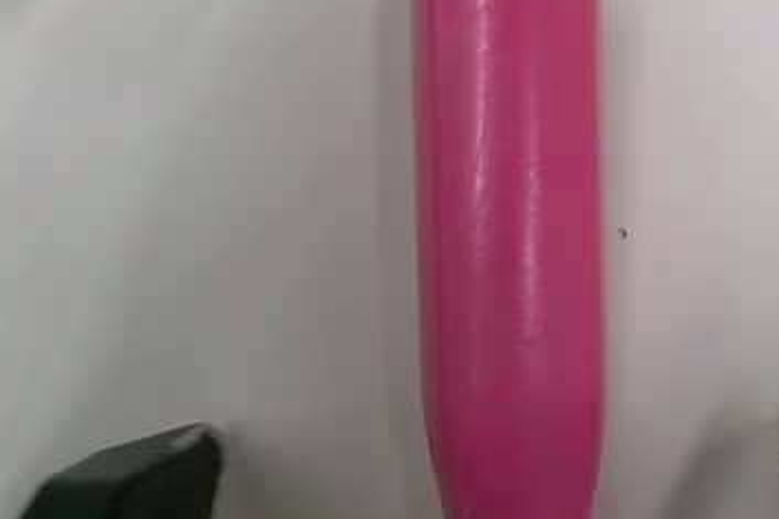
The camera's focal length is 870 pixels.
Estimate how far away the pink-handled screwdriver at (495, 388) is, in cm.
9.1
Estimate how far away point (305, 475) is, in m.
0.102
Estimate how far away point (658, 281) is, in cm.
10.3
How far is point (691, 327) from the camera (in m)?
0.103
